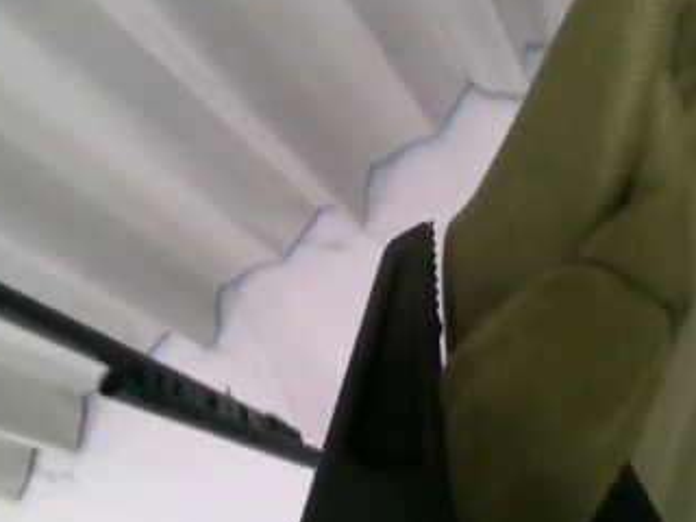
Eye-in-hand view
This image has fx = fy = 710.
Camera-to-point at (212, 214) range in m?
1.38 m.
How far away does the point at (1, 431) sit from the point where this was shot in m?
1.42 m.
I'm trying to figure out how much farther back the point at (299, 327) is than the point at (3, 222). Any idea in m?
0.30 m.
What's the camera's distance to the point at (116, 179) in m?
1.26 m.
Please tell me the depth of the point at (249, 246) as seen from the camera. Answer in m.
1.48 m.
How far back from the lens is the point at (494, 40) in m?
1.32 m.
